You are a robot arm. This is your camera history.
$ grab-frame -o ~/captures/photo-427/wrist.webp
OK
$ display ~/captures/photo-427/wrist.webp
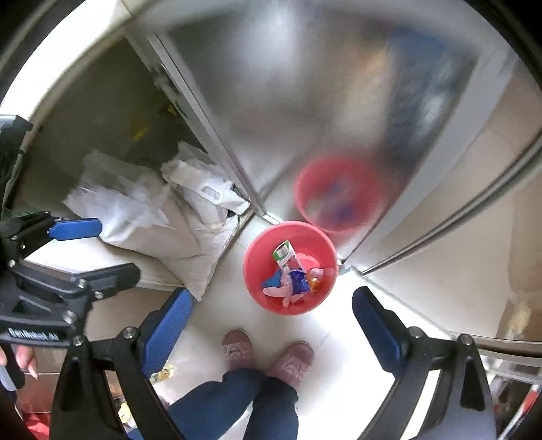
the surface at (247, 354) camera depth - 54.2 centimeters
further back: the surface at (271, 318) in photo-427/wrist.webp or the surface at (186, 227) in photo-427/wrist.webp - the surface at (271, 318) in photo-427/wrist.webp
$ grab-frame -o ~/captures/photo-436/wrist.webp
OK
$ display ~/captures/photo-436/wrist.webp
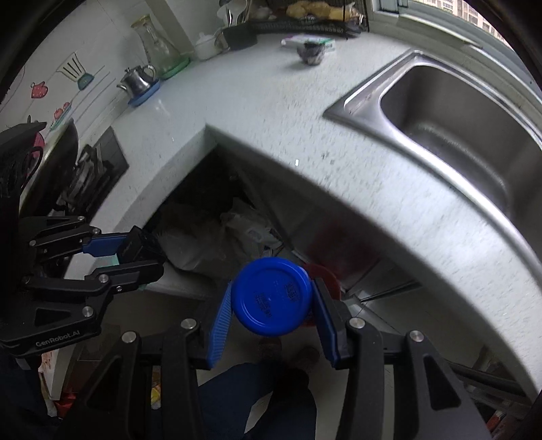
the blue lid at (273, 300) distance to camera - 10.5 centimeters
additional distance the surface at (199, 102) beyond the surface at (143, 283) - 19.1 centimeters
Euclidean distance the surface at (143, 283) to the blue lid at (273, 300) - 11.8 centimeters
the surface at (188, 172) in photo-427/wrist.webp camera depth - 45.0 centimeters
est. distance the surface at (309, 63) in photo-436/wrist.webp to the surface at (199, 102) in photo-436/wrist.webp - 22.8 centimeters
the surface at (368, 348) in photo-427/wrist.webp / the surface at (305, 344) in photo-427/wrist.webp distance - 22.1 centimeters
